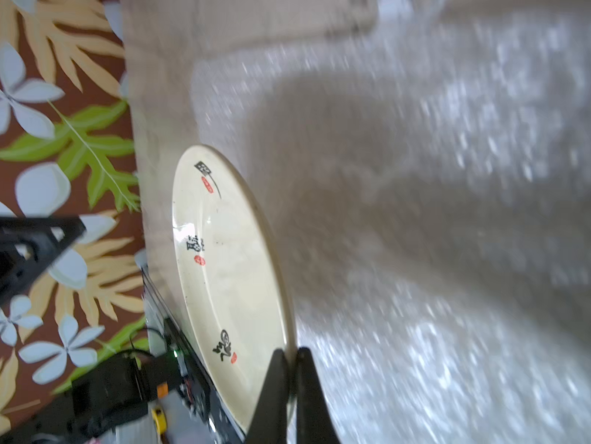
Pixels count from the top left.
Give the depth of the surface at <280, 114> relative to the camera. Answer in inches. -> 6.9 in
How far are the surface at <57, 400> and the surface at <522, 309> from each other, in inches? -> 20.4 in
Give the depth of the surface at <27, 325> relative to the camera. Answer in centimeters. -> 50.8 cm
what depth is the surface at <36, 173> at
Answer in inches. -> 18.2 in
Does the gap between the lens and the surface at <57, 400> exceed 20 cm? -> yep
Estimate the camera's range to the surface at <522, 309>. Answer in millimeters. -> 96 mm
